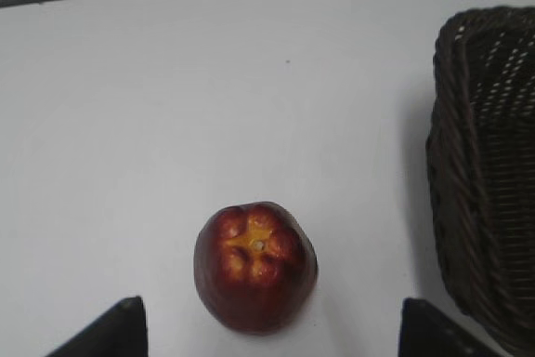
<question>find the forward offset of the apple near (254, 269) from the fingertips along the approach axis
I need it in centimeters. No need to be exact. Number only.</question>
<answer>10</answer>
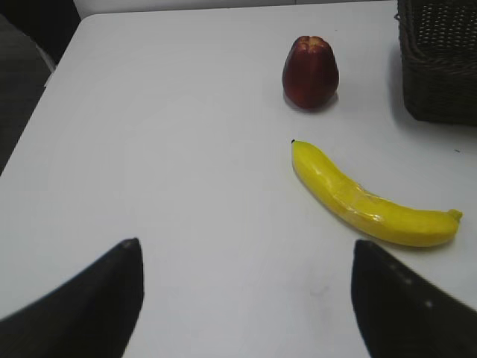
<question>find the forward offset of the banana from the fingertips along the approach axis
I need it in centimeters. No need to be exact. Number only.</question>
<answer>23</answer>
